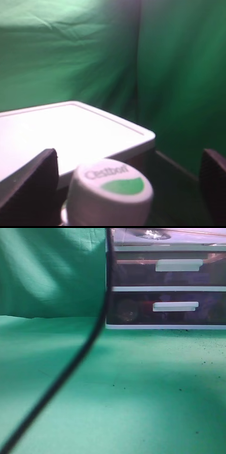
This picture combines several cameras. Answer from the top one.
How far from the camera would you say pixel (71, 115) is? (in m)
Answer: Roughly 0.409 meters.
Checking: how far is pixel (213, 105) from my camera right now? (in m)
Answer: It's roughly 0.451 meters from the lens.
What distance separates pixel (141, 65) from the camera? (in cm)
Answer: Around 59.1 centimeters.
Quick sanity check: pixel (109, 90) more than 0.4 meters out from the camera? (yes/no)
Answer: Yes.
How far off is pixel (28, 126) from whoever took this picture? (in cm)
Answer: I'd say 35.4 centimeters.
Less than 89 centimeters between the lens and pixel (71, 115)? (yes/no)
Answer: Yes.
